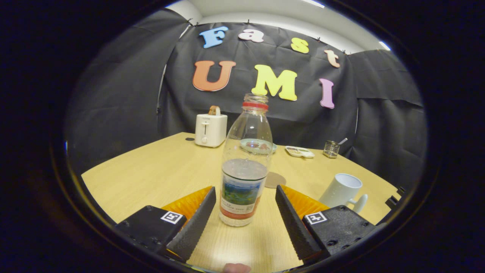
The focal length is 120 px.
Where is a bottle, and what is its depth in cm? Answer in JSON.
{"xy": [248, 146], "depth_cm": 12.9}
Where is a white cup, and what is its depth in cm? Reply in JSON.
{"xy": [339, 194], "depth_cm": 16.2}
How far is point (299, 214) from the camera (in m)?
0.080
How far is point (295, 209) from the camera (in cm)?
8.9
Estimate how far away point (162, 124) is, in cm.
79.9
